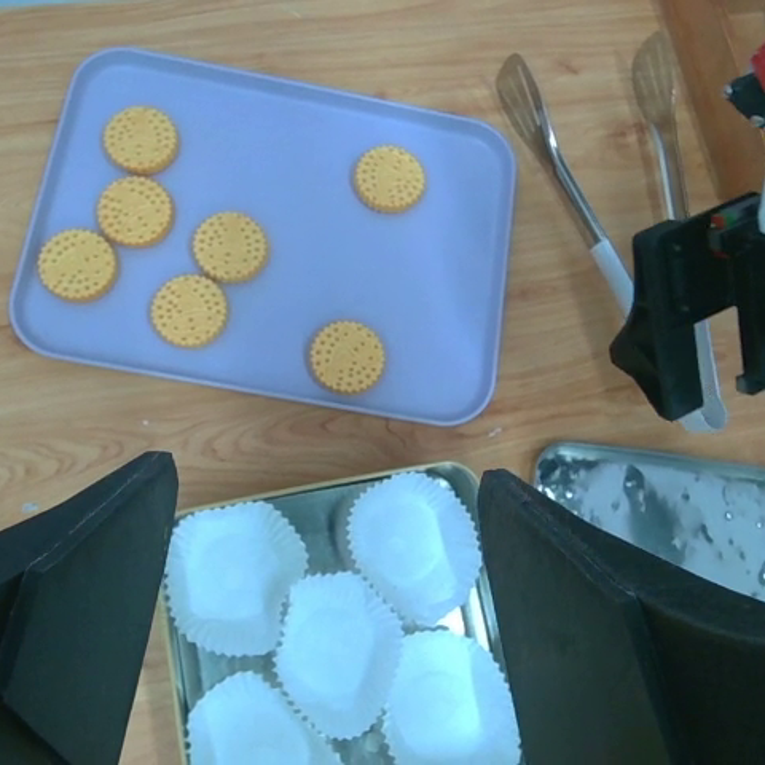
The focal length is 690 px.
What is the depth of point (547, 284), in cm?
47.7
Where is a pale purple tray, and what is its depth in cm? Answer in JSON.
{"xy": [402, 271], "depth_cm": 46.3}
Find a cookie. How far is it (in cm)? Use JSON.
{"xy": [190, 302], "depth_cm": 43.3}
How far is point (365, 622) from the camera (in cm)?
39.0
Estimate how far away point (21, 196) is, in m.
0.447
